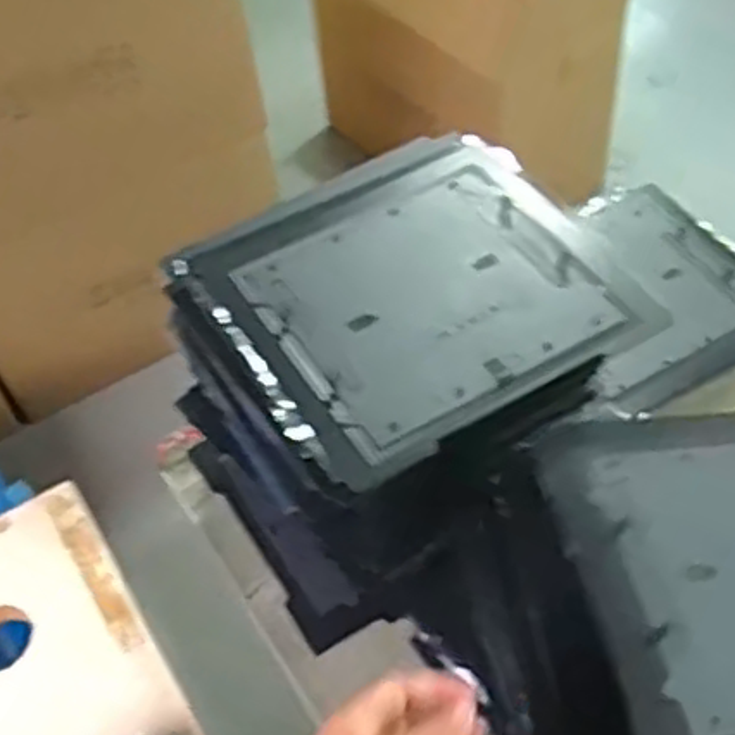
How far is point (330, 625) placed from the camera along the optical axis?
2.723 feet

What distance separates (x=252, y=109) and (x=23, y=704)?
1.38 m

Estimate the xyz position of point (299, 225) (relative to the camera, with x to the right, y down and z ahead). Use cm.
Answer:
(-5.2, -10.8, 77.8)

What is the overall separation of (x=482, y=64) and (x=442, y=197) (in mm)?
1417

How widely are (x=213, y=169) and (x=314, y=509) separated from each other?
1.40 metres

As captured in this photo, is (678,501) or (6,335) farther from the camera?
(6,335)

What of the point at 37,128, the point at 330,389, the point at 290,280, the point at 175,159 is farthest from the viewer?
the point at 175,159

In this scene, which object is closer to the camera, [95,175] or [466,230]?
[466,230]

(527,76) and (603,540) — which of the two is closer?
(603,540)

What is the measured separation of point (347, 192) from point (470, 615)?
1.125 ft

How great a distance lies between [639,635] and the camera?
0.56 meters

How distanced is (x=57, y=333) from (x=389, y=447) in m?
1.59

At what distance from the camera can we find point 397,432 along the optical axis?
0.64m

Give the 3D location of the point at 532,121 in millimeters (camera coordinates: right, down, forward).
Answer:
(338, -499, 2055)

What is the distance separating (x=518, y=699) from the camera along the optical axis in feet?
2.24

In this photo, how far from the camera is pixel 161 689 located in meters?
0.75

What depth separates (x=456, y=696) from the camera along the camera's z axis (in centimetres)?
52.6

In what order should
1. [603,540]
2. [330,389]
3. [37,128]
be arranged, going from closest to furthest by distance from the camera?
[603,540]
[330,389]
[37,128]

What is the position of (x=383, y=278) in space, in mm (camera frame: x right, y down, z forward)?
(13, -64, 726)

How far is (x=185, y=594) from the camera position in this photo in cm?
182.2

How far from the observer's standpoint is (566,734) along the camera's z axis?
675mm

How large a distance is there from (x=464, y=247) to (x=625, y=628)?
1.008 ft

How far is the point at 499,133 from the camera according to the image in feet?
6.96
